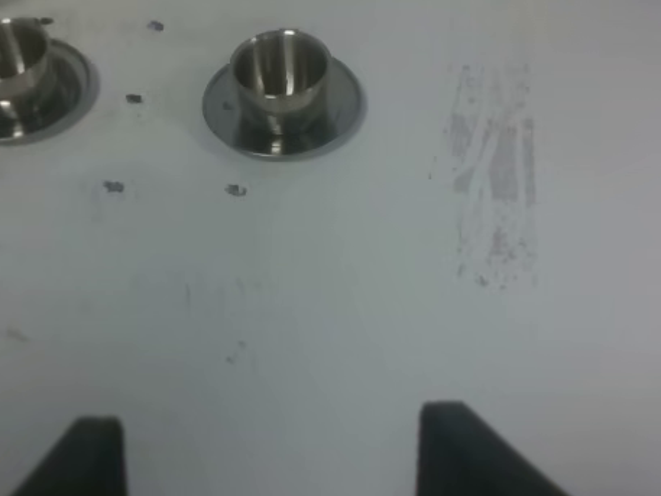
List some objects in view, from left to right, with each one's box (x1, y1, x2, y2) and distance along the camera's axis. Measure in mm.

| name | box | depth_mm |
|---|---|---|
| metal saucer | [202, 59, 364, 159] | 520 |
| metal cup | [230, 29, 333, 136] | 511 |

